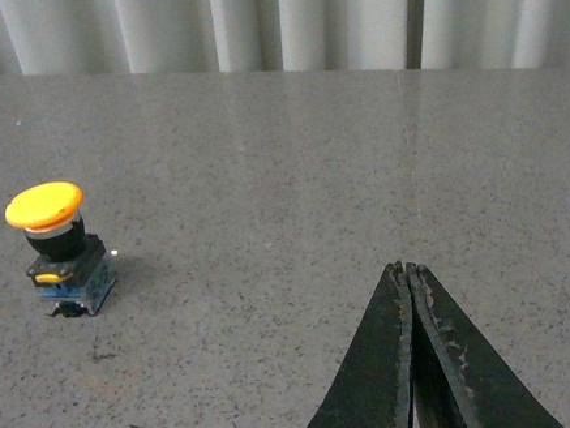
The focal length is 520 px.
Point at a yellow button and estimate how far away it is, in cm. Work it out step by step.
Position in the image: (47, 205)
Edge pixels: (8, 205), (78, 205)
Size in pixels = 78 - 8 = 70 px
True size ≈ 3.7 cm
Distance = focal length * true size / size in pixels = 520 * 3.7 / 70 = 27.5 cm
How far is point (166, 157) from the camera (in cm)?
48.4
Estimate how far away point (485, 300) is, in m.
0.326
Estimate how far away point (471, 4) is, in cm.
65.6
